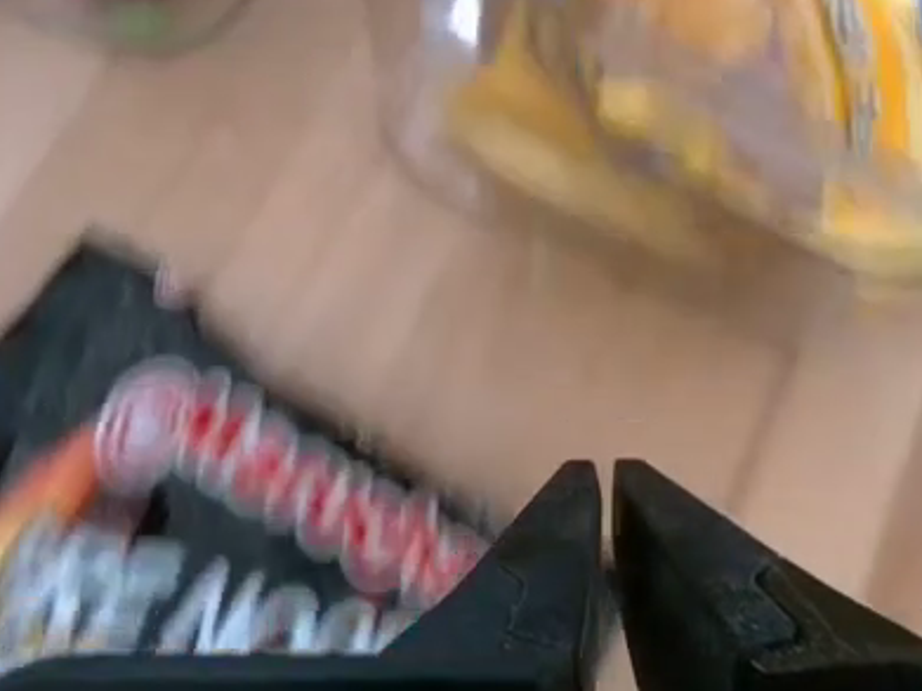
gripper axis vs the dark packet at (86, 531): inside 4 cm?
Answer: No
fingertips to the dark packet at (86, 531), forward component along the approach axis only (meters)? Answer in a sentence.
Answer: For the fingertips to be even with the dark packet at (86, 531), the arm must advance 0.026 m.
